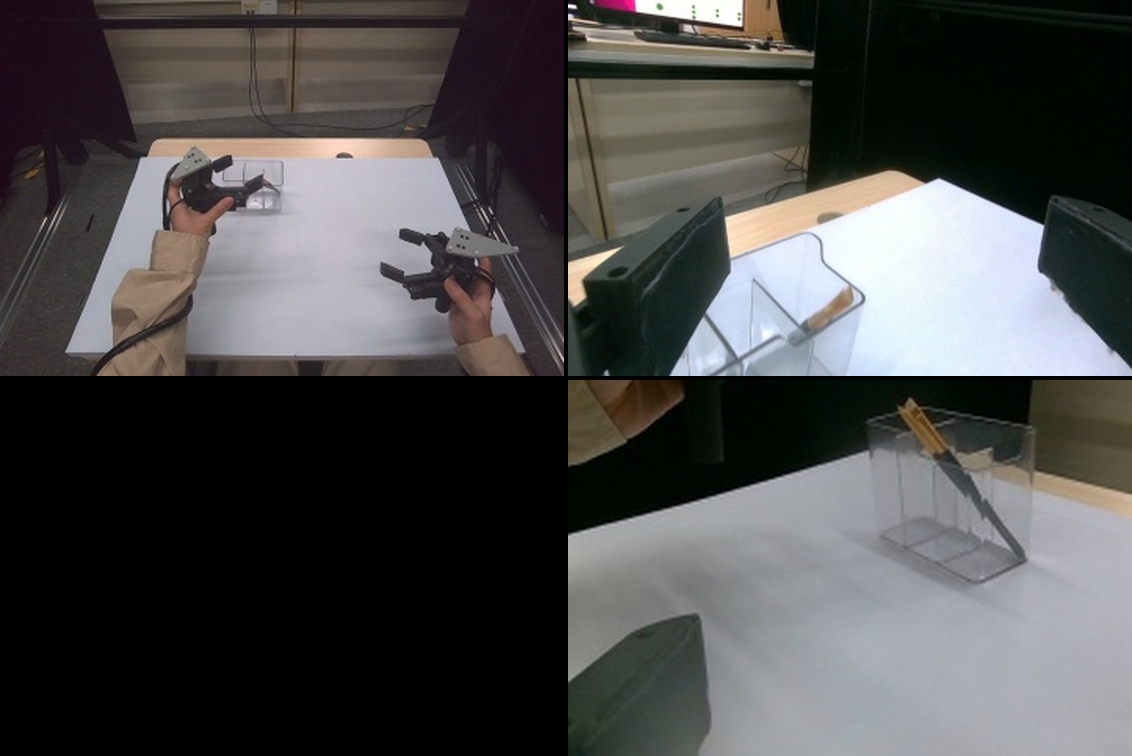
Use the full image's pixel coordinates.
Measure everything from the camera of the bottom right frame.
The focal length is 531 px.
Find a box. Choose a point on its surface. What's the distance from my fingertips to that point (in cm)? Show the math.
Where the fingertips would meet: pixel (928, 635), depth ≈ 11.2 cm
Box: pixel (950, 497), depth ≈ 36.6 cm
Ahead = object depth − fingertip depth = 36.6 − 11.2 = 25.4 cm
Right of the fingertips ≈ 3.6 cm
Down from the fingertips ≈ -8.1 cm
Total distance = √(ahead² + right² + down²) = √(25.4² + 3.6² + (-8.1)²) = 26.9 cm
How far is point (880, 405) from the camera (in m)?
1.160
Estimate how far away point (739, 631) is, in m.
0.359
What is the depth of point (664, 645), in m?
0.079
